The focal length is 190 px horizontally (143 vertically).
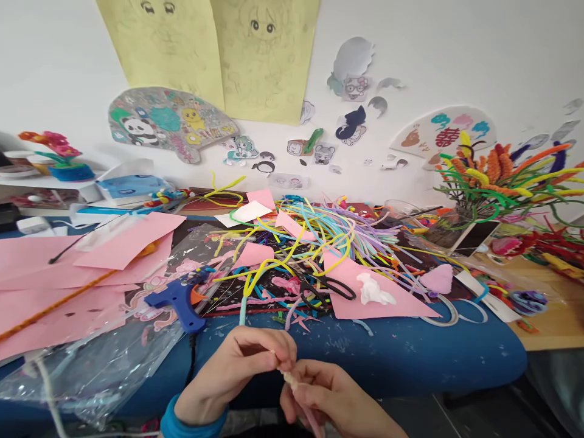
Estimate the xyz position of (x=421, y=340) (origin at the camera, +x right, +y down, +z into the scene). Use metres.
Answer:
(0.208, 0.258, 0.291)

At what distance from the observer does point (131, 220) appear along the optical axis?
1.555 feet

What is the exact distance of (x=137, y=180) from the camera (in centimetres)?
55.9

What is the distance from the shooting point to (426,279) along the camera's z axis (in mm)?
386

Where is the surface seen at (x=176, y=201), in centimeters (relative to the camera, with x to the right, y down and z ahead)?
(-35.1, -7.1, 60.9)

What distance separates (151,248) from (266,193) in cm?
34.3

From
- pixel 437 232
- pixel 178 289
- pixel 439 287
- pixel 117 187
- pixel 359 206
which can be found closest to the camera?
pixel 178 289

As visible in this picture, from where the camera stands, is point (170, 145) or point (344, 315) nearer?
point (344, 315)

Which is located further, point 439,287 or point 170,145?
point 170,145

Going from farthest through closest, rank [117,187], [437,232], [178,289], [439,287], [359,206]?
[359,206], [437,232], [117,187], [439,287], [178,289]

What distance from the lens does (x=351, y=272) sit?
1.265 ft

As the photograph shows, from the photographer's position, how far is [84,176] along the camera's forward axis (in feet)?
1.79

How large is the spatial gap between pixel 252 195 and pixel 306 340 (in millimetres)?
489

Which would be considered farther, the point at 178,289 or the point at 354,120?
the point at 354,120

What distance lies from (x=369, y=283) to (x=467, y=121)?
67.4 centimetres

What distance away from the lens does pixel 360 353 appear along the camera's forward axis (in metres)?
0.27

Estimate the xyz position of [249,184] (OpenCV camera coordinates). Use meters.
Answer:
(-0.147, -0.159, 0.689)

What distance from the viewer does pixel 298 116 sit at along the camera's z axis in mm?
526

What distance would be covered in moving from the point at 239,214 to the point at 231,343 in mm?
400

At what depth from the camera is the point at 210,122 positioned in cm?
52.6

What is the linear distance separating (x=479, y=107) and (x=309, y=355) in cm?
86.0

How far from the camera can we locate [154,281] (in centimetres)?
33.5

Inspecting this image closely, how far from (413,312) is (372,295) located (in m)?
0.09
